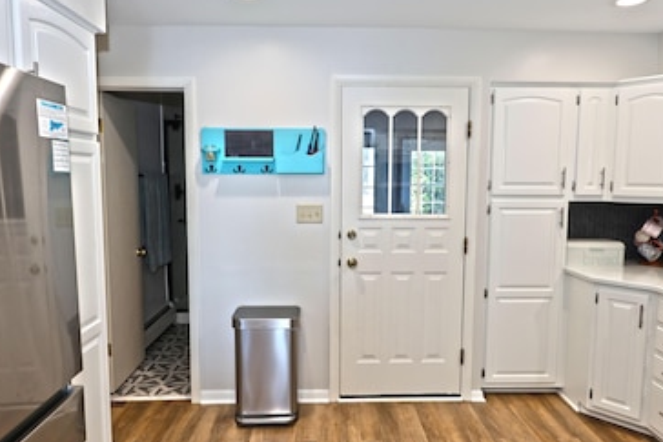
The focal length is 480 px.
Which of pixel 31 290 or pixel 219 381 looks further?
pixel 219 381

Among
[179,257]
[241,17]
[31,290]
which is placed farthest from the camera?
[179,257]

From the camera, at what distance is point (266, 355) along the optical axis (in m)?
2.93

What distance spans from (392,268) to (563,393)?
4.77 ft

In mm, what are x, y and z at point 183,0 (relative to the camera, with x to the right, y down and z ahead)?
(-785, -1170, 2544)

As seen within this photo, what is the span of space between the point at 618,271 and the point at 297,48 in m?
2.46

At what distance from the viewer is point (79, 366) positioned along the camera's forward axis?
141cm

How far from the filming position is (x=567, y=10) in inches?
105

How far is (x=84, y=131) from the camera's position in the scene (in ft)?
6.38

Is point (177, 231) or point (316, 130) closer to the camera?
point (316, 130)

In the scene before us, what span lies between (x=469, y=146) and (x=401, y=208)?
0.59 metres

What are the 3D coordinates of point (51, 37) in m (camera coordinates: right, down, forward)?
(-1.01, -0.67, 1.75)

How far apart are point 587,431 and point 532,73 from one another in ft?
7.31

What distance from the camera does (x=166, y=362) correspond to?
3860 mm

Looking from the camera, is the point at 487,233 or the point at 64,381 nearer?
the point at 64,381

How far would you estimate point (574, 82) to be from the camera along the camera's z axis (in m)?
3.07

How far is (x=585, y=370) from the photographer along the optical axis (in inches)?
118

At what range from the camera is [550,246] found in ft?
10.3

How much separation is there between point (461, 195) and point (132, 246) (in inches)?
94.4

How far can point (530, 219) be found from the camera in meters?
3.14

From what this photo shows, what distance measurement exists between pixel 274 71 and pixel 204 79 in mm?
432

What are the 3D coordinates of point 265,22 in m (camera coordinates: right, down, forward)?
(-0.40, -1.21, 2.92)

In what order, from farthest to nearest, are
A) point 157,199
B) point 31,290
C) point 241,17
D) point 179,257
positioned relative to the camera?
point 179,257
point 157,199
point 241,17
point 31,290
